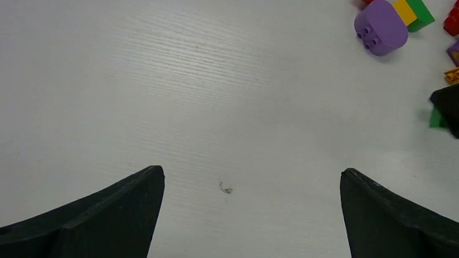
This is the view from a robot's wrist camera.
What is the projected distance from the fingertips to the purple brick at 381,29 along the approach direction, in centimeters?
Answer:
25.0
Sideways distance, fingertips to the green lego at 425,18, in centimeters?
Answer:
right: 20.0
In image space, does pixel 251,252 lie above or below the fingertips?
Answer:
Below
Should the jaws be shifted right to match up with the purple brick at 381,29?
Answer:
Yes
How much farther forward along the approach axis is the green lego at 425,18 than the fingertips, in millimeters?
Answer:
272
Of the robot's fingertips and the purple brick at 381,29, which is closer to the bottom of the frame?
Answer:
The robot's fingertips
